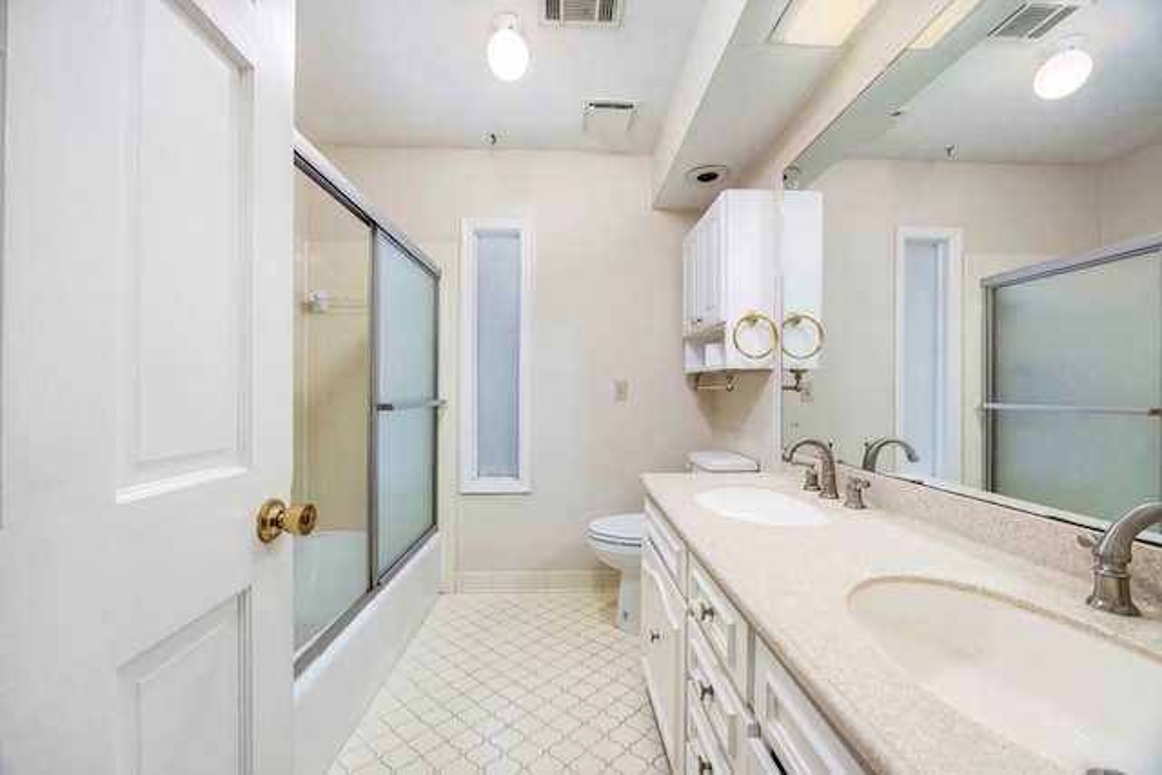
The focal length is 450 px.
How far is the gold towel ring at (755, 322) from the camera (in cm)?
173.0
